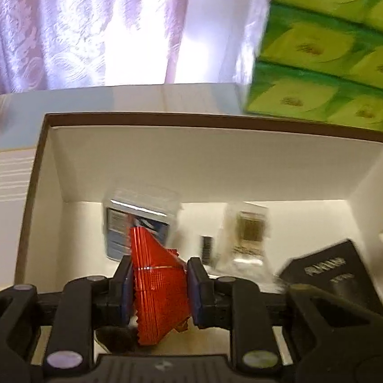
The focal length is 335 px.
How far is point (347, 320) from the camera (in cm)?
7.6
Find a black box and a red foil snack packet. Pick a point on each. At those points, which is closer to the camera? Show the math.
Black box: pixel (331, 278), depth ~ 26.1 cm
Red foil snack packet: pixel (157, 281), depth ~ 12.8 cm
Compare the depths: 12.8 < 26.1
Answer: red foil snack packet
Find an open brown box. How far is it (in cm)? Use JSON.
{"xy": [211, 152], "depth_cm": 29.1}
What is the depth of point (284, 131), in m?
0.279
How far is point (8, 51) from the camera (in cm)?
112.8
